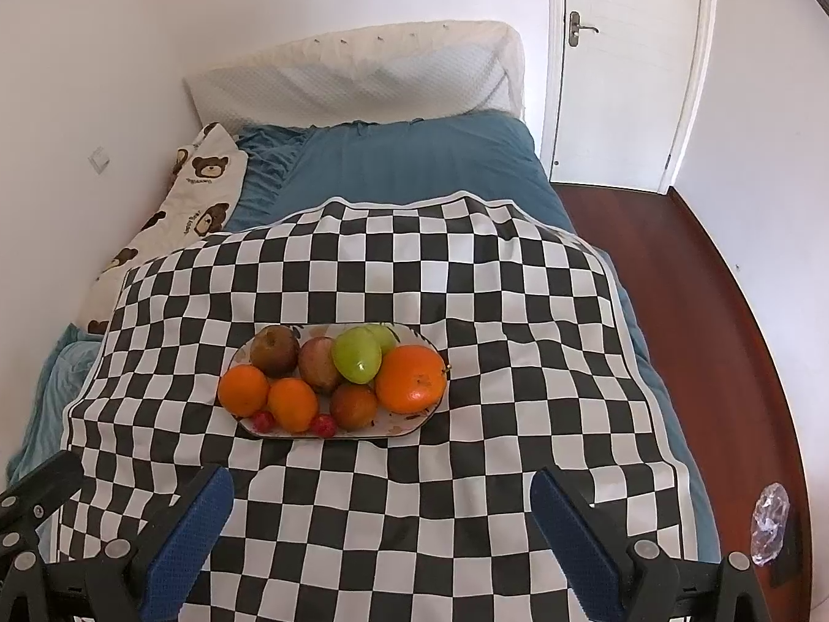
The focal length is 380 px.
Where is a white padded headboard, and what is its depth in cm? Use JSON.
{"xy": [359, 72], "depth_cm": 128.0}
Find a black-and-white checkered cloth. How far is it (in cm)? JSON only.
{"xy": [383, 559], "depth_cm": 33.7}
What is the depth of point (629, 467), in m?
0.336
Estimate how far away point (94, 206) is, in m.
0.947
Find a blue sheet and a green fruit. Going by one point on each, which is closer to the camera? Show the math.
Blue sheet: pixel (414, 154), depth ≈ 124.5 cm
Green fruit: pixel (357, 355), depth ≈ 40.0 cm
Depths: 40.0 < 124.5
Answer: green fruit
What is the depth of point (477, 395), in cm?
42.6
